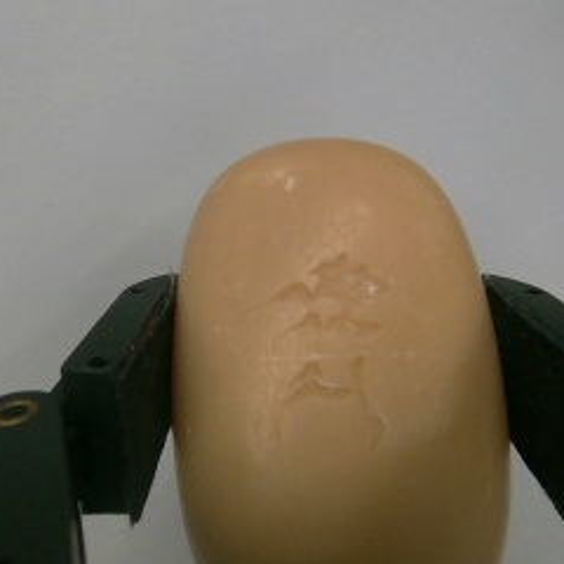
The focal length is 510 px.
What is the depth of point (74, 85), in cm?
21.6
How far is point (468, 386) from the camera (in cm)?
7.6
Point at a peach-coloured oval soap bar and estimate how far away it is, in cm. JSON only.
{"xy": [341, 417], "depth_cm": 7.0}
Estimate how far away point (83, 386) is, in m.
0.066
